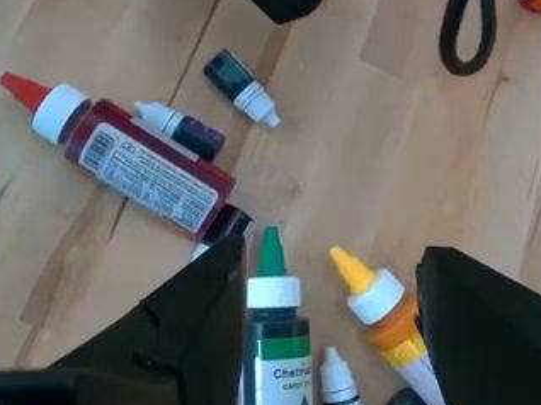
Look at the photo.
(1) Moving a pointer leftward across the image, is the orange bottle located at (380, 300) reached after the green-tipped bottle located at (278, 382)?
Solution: no
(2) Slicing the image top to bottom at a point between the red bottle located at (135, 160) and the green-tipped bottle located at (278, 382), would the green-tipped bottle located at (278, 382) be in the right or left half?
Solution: right
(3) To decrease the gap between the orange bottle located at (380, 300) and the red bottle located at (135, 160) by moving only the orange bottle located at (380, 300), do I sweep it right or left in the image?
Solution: left
